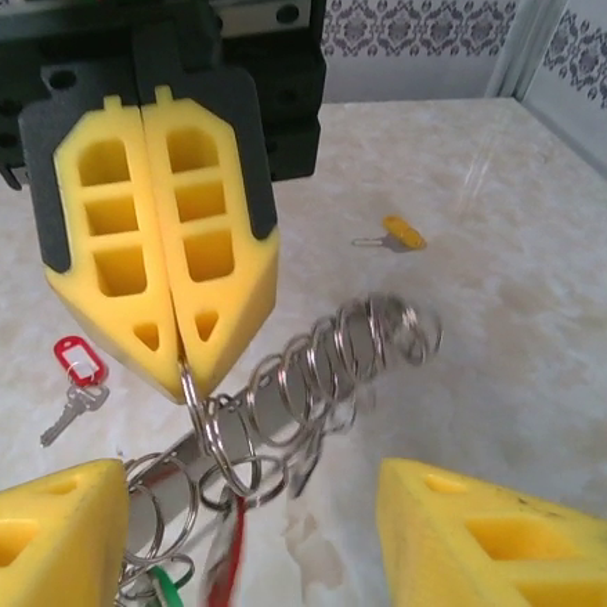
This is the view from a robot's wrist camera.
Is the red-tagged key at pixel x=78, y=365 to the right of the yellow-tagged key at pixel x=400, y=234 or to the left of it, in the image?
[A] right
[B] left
B
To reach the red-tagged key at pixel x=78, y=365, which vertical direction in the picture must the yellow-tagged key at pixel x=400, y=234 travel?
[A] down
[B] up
A
